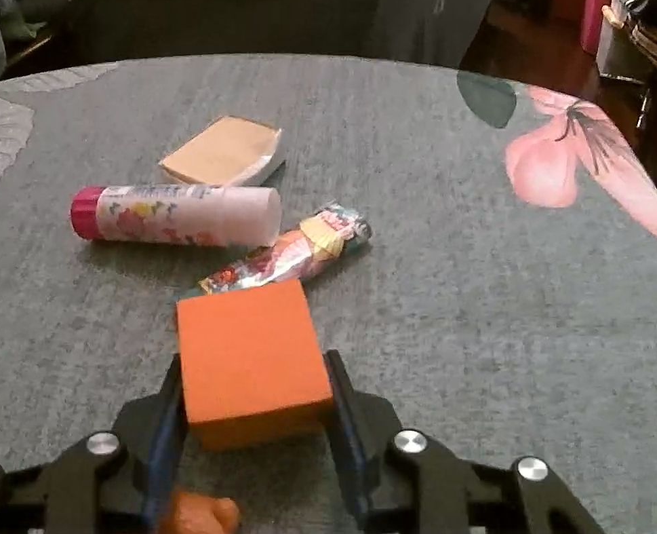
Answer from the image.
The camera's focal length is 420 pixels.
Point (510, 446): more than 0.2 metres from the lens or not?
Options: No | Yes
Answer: No
